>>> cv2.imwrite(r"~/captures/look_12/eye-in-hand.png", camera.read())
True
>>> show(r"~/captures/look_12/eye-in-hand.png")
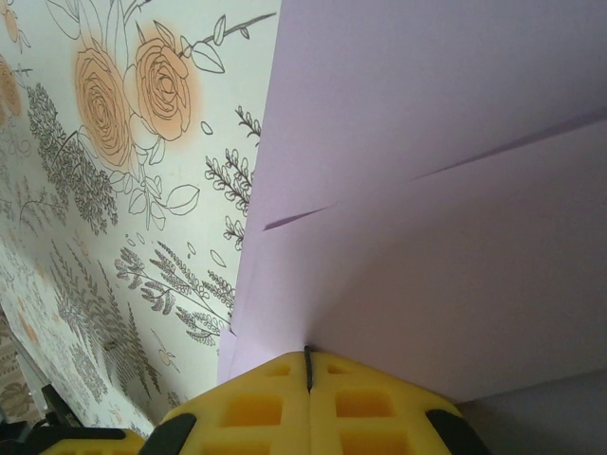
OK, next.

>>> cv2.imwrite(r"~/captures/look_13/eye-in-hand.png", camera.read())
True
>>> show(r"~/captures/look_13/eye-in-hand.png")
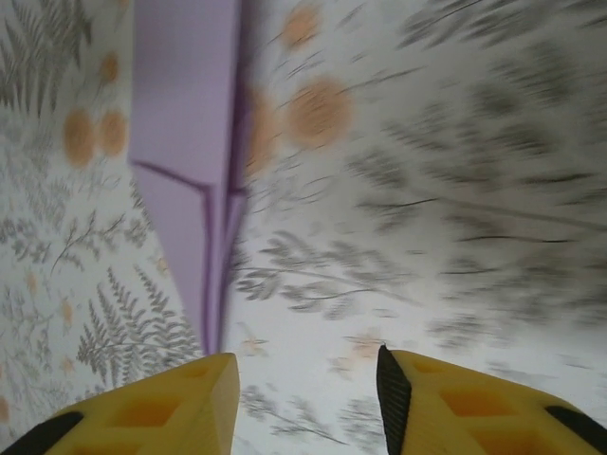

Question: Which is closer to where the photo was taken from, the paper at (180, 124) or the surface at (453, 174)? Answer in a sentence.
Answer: The surface at (453, 174) is nearer.

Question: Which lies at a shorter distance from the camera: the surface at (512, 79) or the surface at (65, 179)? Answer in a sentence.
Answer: The surface at (512, 79) sits closer.

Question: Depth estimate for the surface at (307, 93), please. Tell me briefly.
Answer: 15.6 cm, roughly.

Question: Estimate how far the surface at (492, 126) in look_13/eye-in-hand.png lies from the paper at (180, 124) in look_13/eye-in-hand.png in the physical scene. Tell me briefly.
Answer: roughly 15.2 cm

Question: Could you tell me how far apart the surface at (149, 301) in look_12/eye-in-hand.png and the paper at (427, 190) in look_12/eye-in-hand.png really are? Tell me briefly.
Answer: roughly 13.1 cm

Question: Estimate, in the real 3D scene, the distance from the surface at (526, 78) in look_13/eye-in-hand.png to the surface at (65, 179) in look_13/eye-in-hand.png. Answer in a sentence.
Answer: It comes to 28.6 cm.

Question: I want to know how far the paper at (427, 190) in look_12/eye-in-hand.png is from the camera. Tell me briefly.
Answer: Roughly 5.8 cm from the viewpoint.

